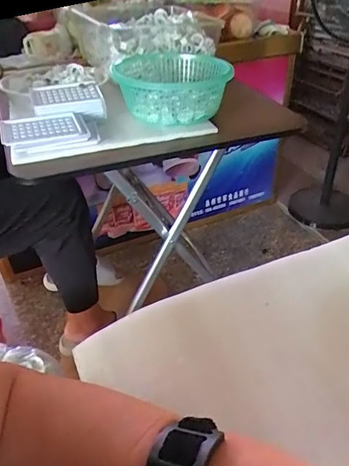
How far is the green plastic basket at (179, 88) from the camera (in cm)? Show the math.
Endpoints: (110, 74), (234, 74)
True size ≈ 26.0 cm
Apparent size = 234 - 110 = 124 px
Focal length ≈ 400 px
Depth = focal length × true size / apparent size = 400 × 26.0 / 124 = 83.9 cm
